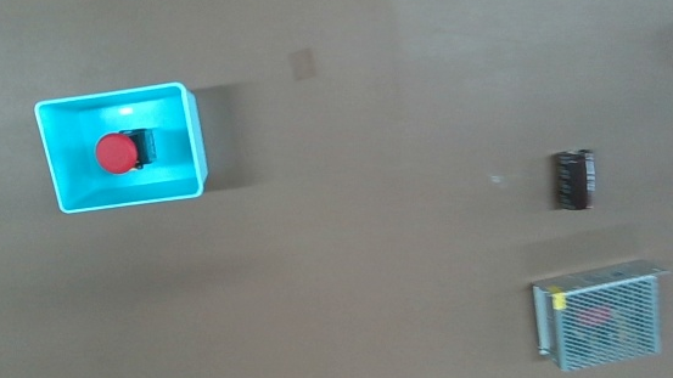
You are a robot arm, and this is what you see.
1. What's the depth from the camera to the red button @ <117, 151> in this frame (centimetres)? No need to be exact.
44
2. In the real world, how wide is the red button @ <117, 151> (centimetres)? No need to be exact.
4
